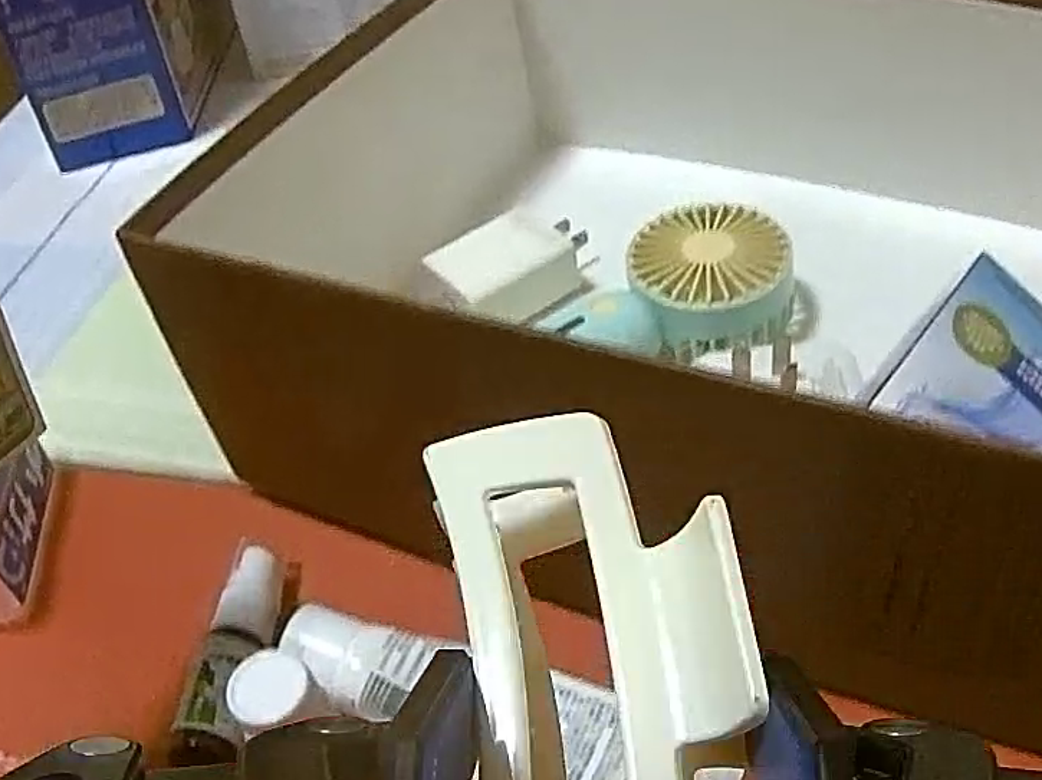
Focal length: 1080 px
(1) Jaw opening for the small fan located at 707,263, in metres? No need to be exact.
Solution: Roughly 0.06 metres.
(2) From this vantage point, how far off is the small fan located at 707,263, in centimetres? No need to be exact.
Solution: Maybe 39 centimetres.
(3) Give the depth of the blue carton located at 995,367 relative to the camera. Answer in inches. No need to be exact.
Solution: The blue carton located at 995,367 sits about 12 inches away.
